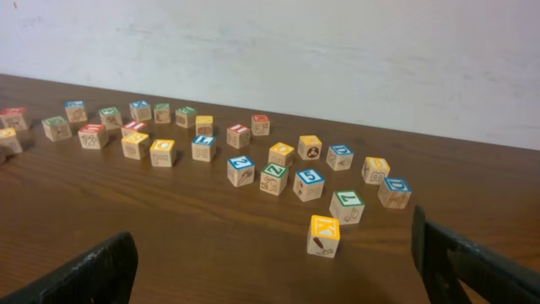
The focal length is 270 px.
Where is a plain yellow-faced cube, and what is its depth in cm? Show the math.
Pixel: (375, 169)
Opposite edges: (374, 183), (376, 158)
Size in pixels = sqrt((376 - 374)^2 + (183 - 158)^2) = 25 px
Actual size: about 3.9 cm
Depth = focal length * actual size / size in pixels = 270 * 3.9 / 25 = 42.1 cm
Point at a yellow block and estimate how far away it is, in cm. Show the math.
Pixel: (325, 225)
Opposite edges: (311, 224), (338, 229)
Size in pixels = sqrt((338 - 311)^2 + (229 - 224)^2) = 27 px
Actual size: about 3.0 cm
Depth = focal length * actual size / size in pixels = 270 * 3.0 / 27 = 30.0 cm
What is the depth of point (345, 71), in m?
0.56
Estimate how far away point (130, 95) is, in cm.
64.4
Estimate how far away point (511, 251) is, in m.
0.33
